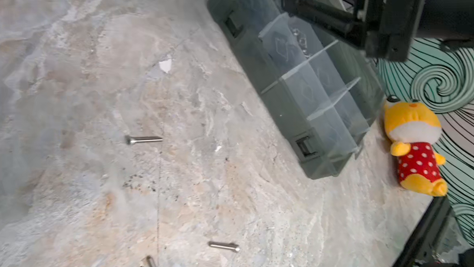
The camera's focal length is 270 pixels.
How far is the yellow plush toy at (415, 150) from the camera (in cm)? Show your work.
Physical span ≈ 17.0 cm
Opposite edges: (409, 103), (421, 193)
Apparent span = √((421 - 409)² + (193 - 103)²) = 91 px
Distance = focal length × physical span / apparent span = 270 × 17.0 / 91 = 50.4 cm
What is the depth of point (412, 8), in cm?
18.1
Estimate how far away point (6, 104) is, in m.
0.227
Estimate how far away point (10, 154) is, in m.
0.219
